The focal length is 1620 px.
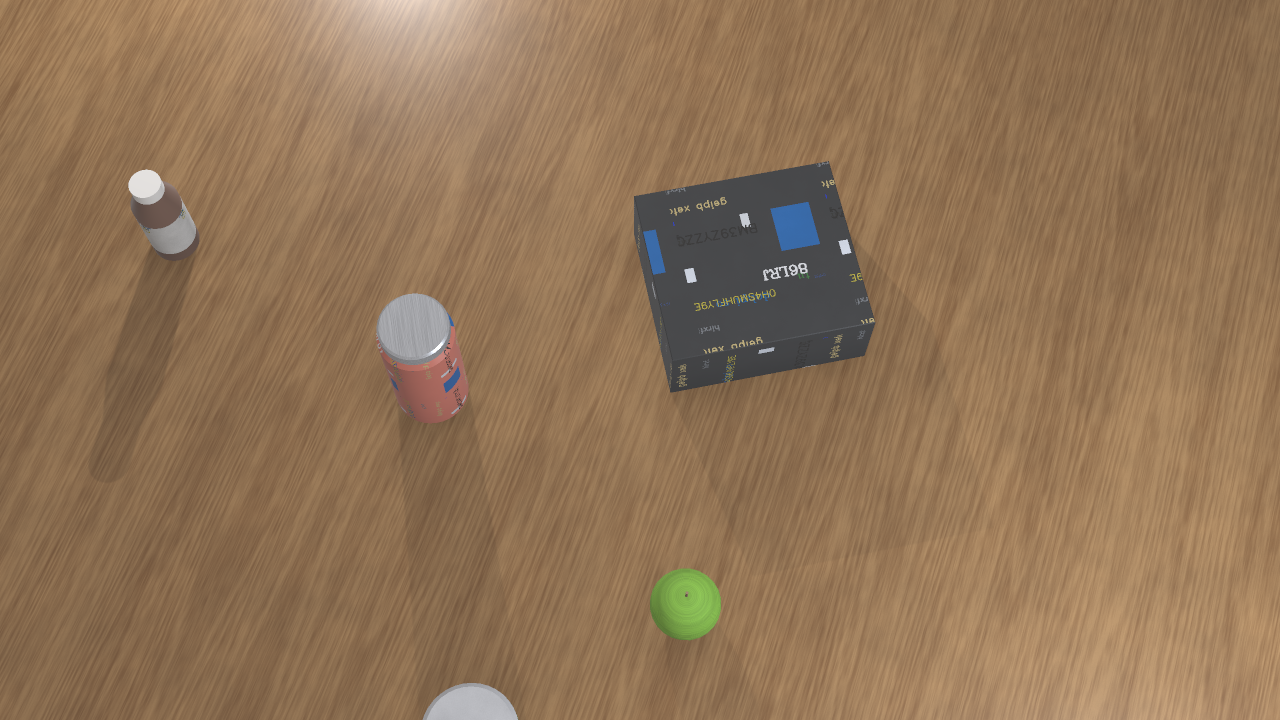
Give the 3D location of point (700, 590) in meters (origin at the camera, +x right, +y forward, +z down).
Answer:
(0.053, 1.415, 0.201)

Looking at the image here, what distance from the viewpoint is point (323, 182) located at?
5.373 feet

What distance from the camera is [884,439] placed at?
1.531m

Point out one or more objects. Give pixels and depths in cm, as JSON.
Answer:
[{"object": "bottle", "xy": [162, 216], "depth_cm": 152.7}]

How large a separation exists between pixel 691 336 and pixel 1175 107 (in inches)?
23.30

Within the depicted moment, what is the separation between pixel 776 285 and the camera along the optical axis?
4.942ft

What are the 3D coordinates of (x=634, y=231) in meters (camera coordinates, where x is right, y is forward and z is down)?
(-0.005, 1.604, -0.127)

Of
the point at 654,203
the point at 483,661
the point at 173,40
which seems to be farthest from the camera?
the point at 173,40

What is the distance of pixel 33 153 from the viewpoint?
165.0 centimetres

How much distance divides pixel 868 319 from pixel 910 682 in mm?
330

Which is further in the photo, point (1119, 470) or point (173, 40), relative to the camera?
point (173, 40)

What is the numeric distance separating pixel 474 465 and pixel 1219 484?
2.287ft

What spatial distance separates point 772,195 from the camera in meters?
1.544

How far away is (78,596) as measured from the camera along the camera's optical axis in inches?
57.83

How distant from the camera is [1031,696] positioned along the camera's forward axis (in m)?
1.436

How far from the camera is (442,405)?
1.497m

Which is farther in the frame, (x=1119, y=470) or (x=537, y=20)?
(x=537, y=20)

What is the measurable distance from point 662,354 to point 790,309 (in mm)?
138
